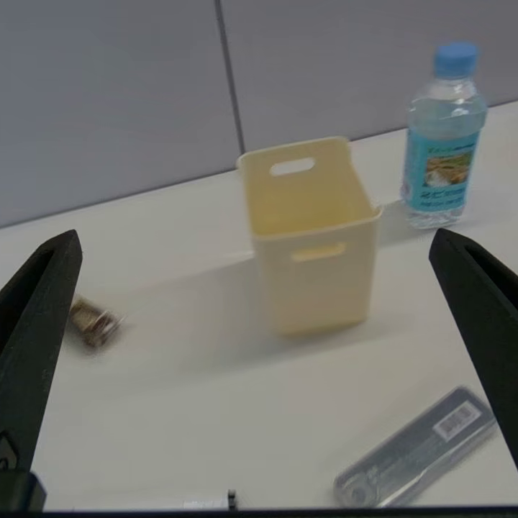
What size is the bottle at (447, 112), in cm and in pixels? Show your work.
Actual span ≈ 17.7 cm
Edge pixels: (419, 228), (464, 43)
Span in pixels = sqrt((464 - 419)^2 + (228 - 43)^2) = 190 px
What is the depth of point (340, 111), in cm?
59.6
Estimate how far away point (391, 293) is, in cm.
43.3
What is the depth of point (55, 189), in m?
0.601
